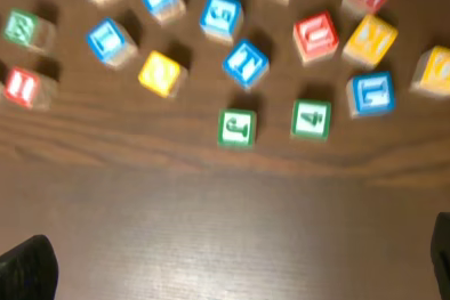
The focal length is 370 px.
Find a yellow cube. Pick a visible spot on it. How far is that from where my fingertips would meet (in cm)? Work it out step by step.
Where the fingertips would meet: pixel (229, 255), depth ≈ 9.5 cm
Yellow cube: pixel (369, 42), depth ≈ 30.7 cm
Forward = object depth - fingertip depth = 30.7 - 9.5 = 21.2 cm
Right of the fingertips ≈ 11.6 cm
Down from the fingertips ≈ -9.8 cm
Straight-line distance = √(forward² + right² + down²) = √(21.2² + 11.6² + (-9.8)²) = 26.1 cm
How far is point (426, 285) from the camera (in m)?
0.321
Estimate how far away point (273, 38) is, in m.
0.348
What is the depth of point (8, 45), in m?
0.387
